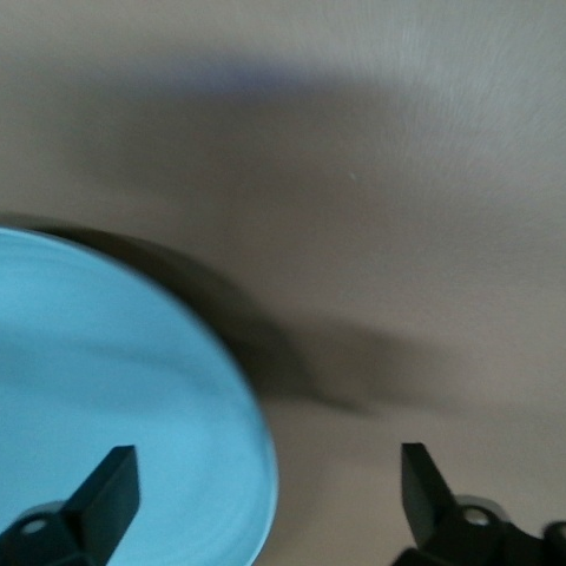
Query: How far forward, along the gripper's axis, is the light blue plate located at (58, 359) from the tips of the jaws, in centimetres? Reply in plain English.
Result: The along-axis distance from the fingertips to the light blue plate located at (58, 359) works out to 3.1 centimetres.
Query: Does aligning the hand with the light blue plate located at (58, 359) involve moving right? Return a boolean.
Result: false
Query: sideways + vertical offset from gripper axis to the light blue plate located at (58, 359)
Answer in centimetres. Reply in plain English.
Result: The sideways and vertical offset from the gripper's axis to the light blue plate located at (58, 359) is 9.1 centimetres to the left and 2.5 centimetres up.
